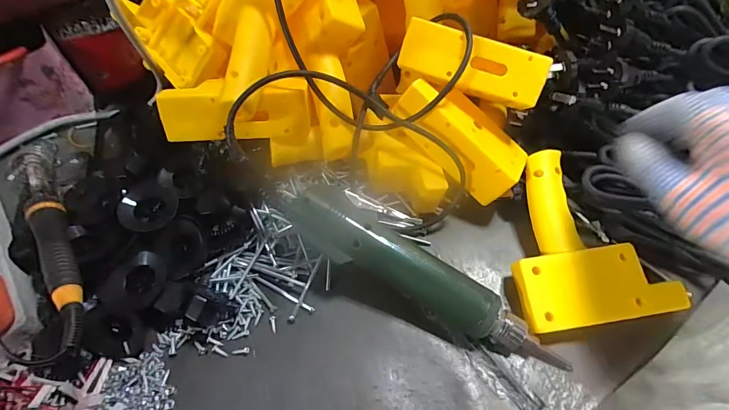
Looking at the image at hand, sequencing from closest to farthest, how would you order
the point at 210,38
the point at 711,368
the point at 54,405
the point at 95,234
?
the point at 54,405
the point at 95,234
the point at 210,38
the point at 711,368

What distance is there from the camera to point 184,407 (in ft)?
1.01

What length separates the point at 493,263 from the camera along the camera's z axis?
36.3 centimetres

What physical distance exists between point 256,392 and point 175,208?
0.566 ft

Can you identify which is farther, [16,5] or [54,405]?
[16,5]

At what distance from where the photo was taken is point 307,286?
1.143ft

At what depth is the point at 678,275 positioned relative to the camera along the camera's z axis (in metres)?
0.35

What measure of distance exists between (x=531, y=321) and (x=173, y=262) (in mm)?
301

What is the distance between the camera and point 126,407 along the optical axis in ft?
0.99

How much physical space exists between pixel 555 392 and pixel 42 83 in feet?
1.98

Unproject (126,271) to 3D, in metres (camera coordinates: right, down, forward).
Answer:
(-0.203, 0.057, 0.336)

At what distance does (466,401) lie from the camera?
299 mm

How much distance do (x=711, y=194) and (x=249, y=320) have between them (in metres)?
0.34

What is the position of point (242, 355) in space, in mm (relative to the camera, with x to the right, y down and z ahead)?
(-101, 125, 326)

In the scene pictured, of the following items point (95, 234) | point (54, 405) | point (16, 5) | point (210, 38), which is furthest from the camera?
point (16, 5)

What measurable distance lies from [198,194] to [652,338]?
16.01 inches

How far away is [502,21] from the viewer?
0.45m

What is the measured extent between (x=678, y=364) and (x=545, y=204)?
2.773 ft

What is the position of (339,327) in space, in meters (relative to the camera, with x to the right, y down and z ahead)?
(-0.021, 0.104, 0.334)

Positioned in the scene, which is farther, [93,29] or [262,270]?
[93,29]

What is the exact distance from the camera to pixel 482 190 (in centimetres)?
36.3

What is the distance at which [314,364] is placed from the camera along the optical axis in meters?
0.32
